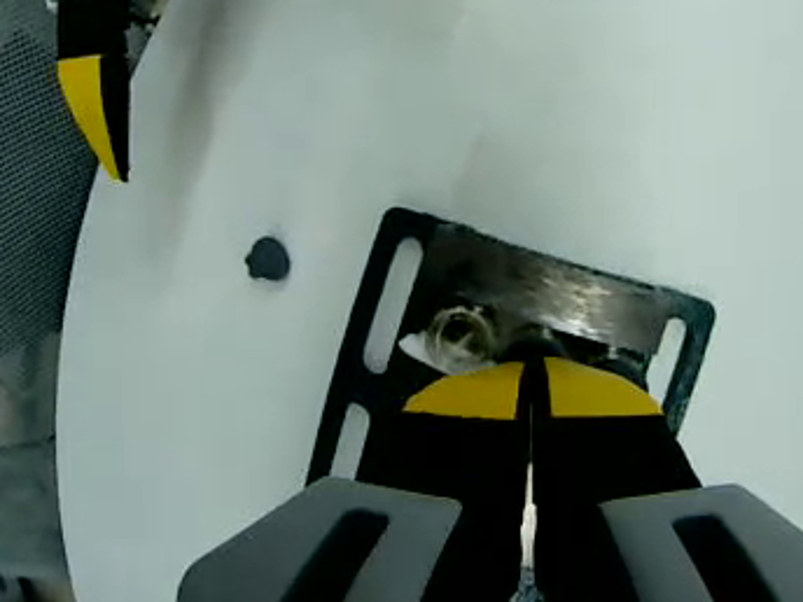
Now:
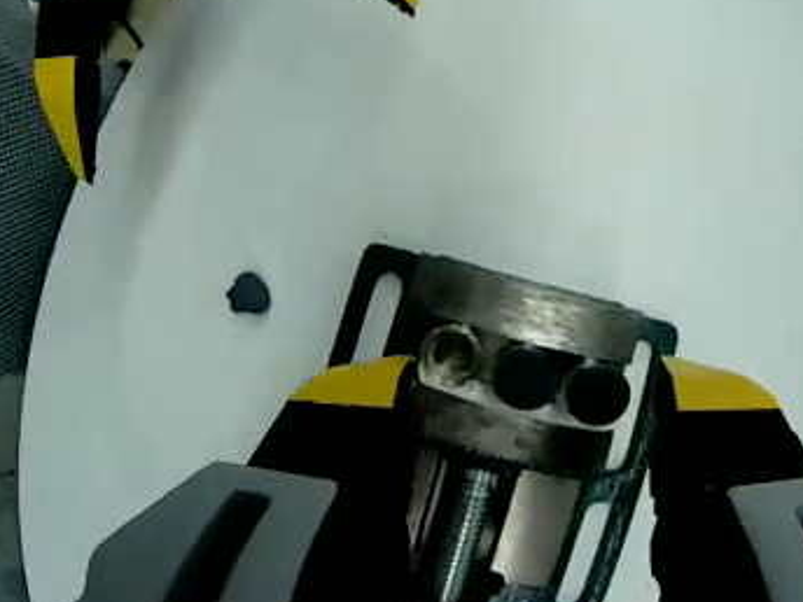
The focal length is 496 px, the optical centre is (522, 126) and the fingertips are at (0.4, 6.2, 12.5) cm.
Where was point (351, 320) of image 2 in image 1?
[370, 284]
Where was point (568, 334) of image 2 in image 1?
[589, 320]
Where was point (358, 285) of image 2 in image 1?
[378, 249]
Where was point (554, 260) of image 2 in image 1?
[583, 233]
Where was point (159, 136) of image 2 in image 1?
[191, 101]
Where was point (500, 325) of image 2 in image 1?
[518, 306]
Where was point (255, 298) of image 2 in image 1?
[275, 264]
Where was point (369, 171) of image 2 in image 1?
[395, 133]
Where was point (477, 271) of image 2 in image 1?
[497, 248]
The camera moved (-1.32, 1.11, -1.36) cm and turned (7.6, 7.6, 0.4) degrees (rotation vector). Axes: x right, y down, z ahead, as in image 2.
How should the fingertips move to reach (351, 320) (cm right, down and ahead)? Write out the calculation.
In image 1: (370, 284)
Lens distortion: too large to triangulate
Depth by eye ≈ 17.8 cm
Right of the camera ≈ -6.8 cm
Down from the camera ≈ 7.7 cm
From the fingertips = (right, down, depth) − fingertips = (-6.8, 7.7, 17.8) − (0.4, 6.2, 12.5) = (-7.2, 1.5, 5.3) cm
Between the fingers? no
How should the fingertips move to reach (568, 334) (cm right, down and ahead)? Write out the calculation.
In image 1: (589, 320)
Lens distortion: small
Without the rotation = (589, 320) rotated by (-7.6, -7.6, -0.4) degrees = (527, 398)
Parallax in y = 398 − 334 = 64 px
Pixels from centre = 398 − 126 = 272 px
Depth = (focal length × move down − pixels from centre × move ahead) / parallax = (496 × 1.11 − 272 × (-1.36)) / 64 = (550.56 − (-369.92)) / 64 = 920.48 / 64 = 14.4 cm
Right of the camera ≈ 1.4 cm
Down from the camera ≈ 6.5 cm
From the fingertips = (right, down, depth) − fingertips = (1.4, 6.5, 14.4) − (0.4, 6.2, 12.5) = (1.0, 0.3, 1.9) cm
Between the fingers? no
